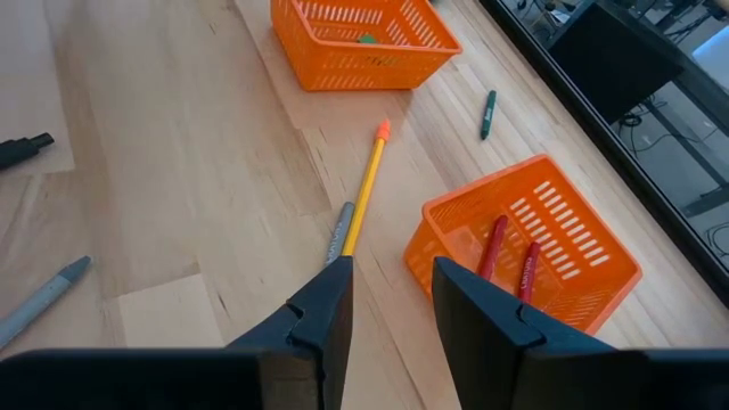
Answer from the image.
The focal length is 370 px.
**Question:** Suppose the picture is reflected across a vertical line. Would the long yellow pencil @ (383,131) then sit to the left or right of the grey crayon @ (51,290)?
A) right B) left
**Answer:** B)

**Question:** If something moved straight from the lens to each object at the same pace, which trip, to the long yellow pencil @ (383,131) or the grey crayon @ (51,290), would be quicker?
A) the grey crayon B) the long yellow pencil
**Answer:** A)

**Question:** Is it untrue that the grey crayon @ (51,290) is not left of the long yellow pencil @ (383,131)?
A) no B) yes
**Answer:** B)

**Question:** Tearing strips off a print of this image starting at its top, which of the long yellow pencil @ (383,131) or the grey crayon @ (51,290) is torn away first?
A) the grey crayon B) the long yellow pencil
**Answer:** B)

